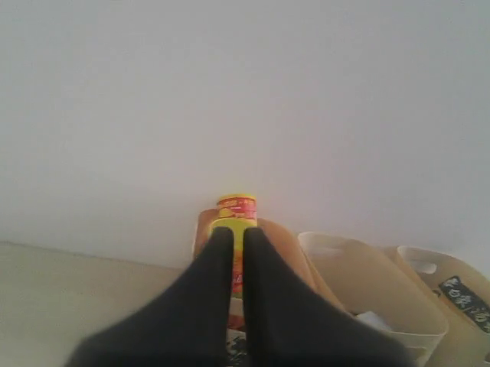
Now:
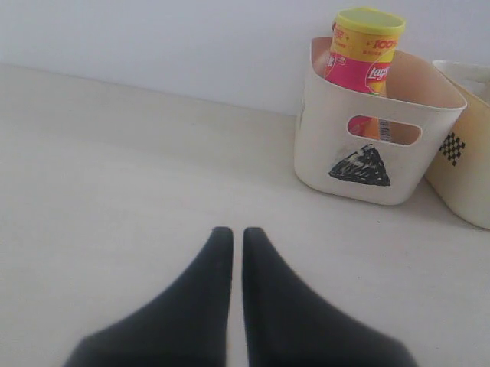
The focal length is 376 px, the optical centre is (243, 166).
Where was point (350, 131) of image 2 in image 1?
hidden
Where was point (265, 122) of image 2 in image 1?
[154, 282]
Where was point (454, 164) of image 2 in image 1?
hidden
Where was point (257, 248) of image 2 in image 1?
on the gripper
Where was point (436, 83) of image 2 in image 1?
[295, 259]
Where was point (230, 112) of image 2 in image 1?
[120, 271]
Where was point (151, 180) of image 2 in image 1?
out of view
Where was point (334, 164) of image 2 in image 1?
hidden
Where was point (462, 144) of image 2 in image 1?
hidden
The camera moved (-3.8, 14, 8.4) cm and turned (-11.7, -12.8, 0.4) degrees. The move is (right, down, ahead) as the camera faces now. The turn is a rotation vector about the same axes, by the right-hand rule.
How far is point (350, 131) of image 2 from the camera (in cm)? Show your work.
In image 1: hidden, so can't triangulate
Depth ≈ 43.4 cm
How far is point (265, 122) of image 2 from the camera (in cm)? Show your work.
In image 1: (154, 282)
Lens distortion: small
With the camera's turn undone = (154, 282) rotated by (11.7, 12.8, -0.4) degrees = (242, 200)
Shift in y = 200 − 122 = 78 px
Pixels from centre = 200 − 166 = 34 px
Depth = (focal length × move down − pixels from centre × move ahead) ÷ shift = (376 × 14 − 34 × 8.4) ÷ 78 = (5264 − 285.6) ÷ 78 = 4978.4 ÷ 78 = 63.8 cm
